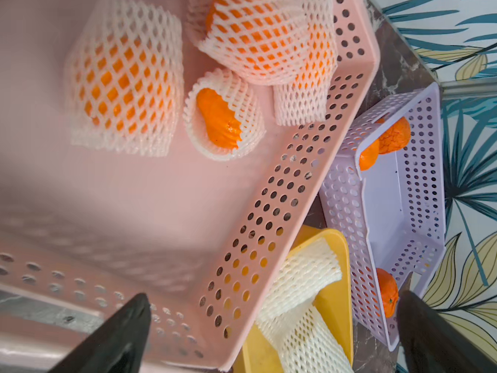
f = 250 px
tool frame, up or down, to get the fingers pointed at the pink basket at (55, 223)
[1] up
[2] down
2
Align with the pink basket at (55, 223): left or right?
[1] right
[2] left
2
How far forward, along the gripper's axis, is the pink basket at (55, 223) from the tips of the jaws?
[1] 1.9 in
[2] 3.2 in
2
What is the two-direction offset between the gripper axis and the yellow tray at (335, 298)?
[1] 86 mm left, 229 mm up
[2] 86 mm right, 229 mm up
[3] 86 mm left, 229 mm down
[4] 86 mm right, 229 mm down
4
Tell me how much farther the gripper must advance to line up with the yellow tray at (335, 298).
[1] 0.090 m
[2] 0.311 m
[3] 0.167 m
3
